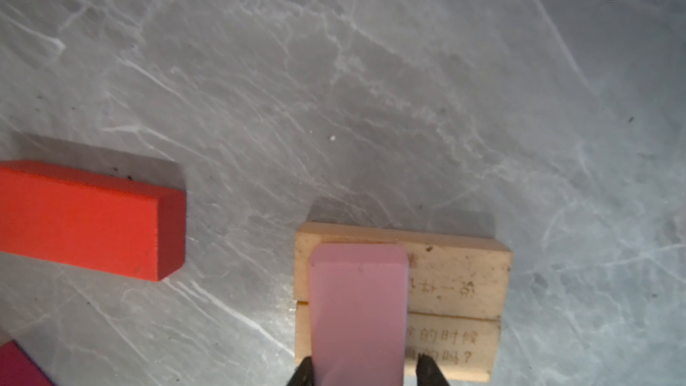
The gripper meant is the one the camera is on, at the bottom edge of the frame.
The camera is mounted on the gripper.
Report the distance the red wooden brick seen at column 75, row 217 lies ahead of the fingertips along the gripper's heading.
0.023 meters.
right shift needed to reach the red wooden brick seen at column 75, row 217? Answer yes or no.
No.
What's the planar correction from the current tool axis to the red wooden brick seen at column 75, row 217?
0.099 meters left, 0.044 meters up.
